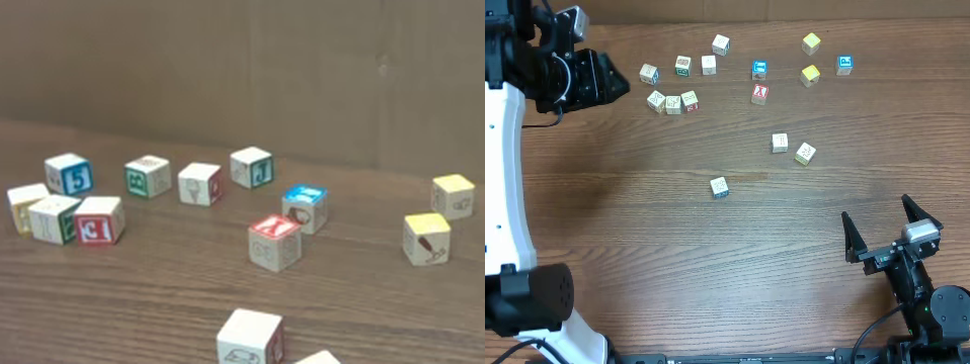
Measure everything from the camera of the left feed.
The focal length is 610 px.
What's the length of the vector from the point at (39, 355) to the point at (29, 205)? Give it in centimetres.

~17.2 cm

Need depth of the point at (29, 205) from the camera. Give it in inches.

~21.5 in

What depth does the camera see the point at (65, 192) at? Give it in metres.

~0.610 m

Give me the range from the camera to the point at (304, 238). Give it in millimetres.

~515 mm

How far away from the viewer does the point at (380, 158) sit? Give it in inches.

~25.1 in

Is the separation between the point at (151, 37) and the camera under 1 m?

yes

